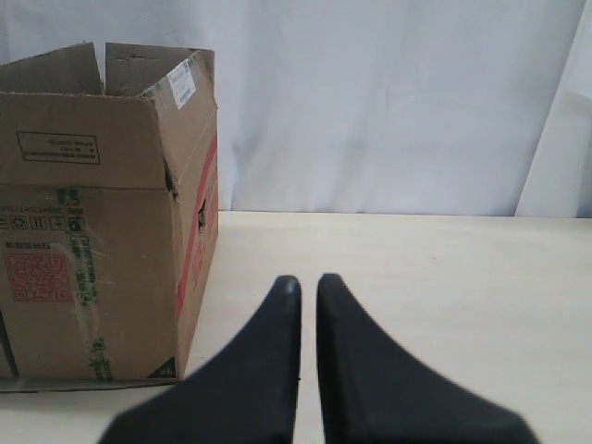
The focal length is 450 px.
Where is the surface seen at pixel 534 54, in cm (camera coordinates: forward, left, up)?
(60.7, -31.5, 19.7)

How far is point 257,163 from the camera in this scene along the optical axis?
0.665 metres

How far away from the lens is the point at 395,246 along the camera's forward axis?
60.5 cm

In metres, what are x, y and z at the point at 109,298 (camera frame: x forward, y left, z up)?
(0.351, 0.142, -0.073)

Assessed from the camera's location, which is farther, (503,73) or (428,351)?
(503,73)

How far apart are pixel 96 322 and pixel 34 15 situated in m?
0.423

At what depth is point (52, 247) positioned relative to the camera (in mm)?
332

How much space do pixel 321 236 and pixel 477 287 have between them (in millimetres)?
208

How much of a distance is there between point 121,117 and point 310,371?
10.20 inches

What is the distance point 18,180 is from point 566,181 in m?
0.699

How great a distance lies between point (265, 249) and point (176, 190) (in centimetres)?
28.3

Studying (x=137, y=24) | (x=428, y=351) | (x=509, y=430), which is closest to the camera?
(x=509, y=430)

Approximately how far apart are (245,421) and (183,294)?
336 mm

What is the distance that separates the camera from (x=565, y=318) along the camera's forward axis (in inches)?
18.69

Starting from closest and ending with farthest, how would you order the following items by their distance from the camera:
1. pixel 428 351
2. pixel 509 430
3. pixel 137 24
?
pixel 509 430
pixel 428 351
pixel 137 24

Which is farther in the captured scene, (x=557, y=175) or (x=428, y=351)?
(x=557, y=175)

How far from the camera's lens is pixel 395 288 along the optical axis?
519 mm

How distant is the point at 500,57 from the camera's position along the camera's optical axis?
0.607m

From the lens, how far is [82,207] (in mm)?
318

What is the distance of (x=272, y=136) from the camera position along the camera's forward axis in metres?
0.647

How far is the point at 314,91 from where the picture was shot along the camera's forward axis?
0.619 m

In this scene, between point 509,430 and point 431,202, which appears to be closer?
point 509,430

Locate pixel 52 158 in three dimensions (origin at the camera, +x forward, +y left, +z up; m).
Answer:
(0.299, 0.158, 0.029)
